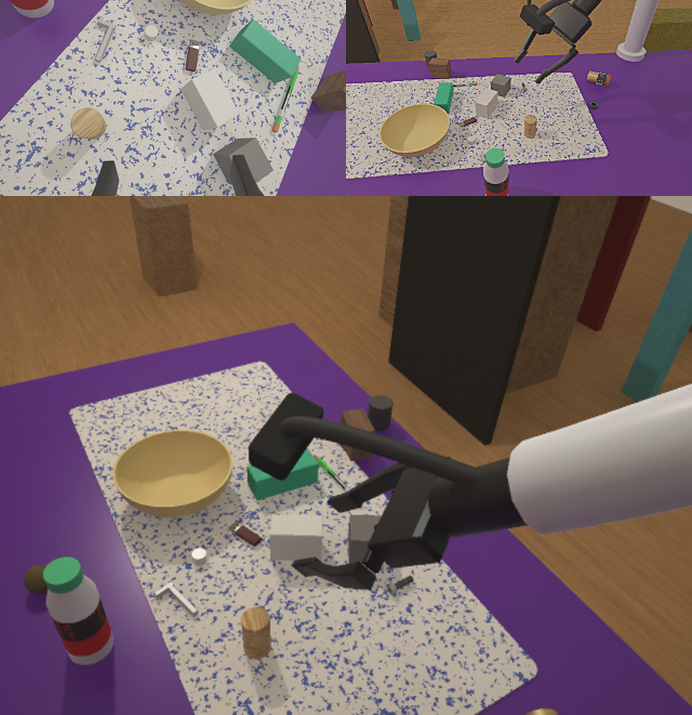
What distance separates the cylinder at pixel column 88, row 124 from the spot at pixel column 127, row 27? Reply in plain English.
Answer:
The distance separating the cylinder at pixel column 88, row 124 and the spot at pixel column 127, row 27 is roughly 5.5 inches.
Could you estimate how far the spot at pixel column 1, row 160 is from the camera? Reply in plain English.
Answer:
Judging by eye, the spot at pixel column 1, row 160 is 8.2 inches from the camera.
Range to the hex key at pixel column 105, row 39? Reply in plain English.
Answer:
Judging by eye, the hex key at pixel column 105, row 39 is 9.9 inches from the camera.
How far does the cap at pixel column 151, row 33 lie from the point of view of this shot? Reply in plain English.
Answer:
Measured from the camera, the cap at pixel column 151, row 33 is 10.3 inches away.
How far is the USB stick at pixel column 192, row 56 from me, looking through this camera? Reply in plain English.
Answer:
The camera depth at the USB stick at pixel column 192, row 56 is 10.8 inches.
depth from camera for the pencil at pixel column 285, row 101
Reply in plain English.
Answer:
The distance from the camera to the pencil at pixel column 285, row 101 is 11.7 inches.
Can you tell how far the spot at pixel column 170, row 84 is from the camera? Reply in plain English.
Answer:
The image puts the spot at pixel column 170, row 84 at a depth of 10.5 inches.
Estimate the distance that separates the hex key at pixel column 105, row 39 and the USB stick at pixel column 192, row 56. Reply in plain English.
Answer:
The hex key at pixel column 105, row 39 and the USB stick at pixel column 192, row 56 sit about 4.3 inches from each other.
